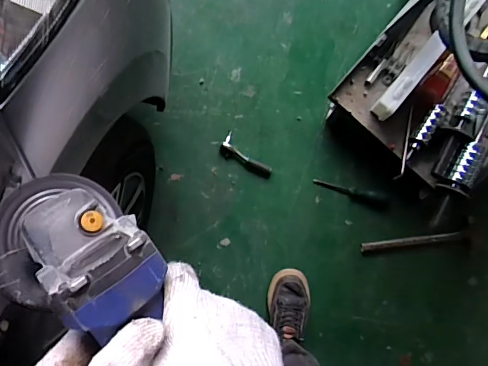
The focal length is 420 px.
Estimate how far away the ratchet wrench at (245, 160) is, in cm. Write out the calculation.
Opposite edges: (225, 136), (269, 177)
True span parallel to the image plane ≈ 15.0 cm
Span in the image = sqrt((269 - 225)^2 + (177 - 136)^2) = 60 px
Depth = focal length * true span / span in the image = 420 * 15.0 / 60 = 105.0 cm
